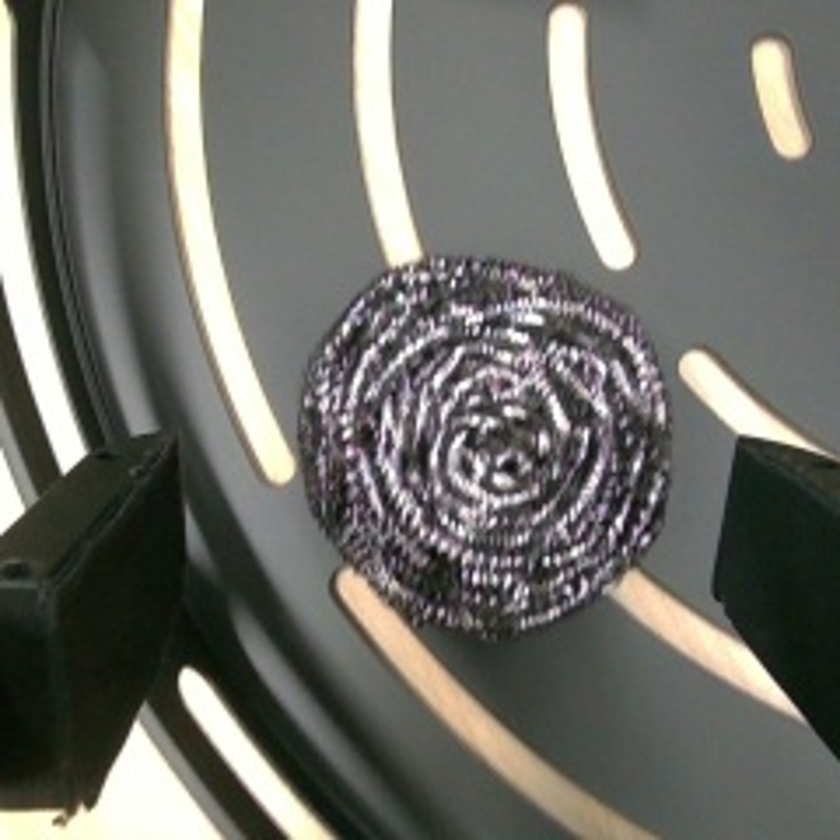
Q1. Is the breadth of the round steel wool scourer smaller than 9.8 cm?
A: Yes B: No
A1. A

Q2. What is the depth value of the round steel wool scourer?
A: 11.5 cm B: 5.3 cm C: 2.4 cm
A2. A

